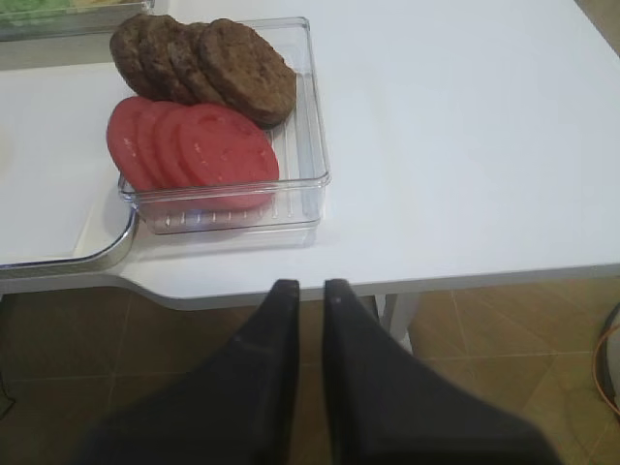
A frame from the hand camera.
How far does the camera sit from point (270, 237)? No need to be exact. ~33 centimetres
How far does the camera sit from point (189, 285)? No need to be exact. ~31 centimetres
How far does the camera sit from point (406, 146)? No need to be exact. ~39 centimetres
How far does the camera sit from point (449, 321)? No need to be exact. ~111 centimetres
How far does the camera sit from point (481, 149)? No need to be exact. ~38 centimetres
